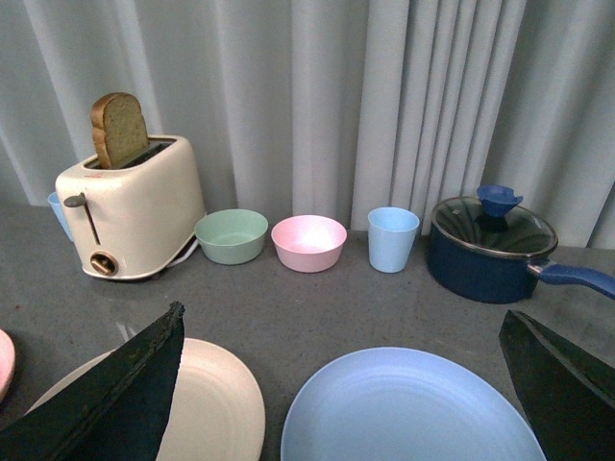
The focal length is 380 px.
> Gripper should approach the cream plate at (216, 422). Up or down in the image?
Down.
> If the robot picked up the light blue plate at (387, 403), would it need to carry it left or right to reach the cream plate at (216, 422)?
Left.
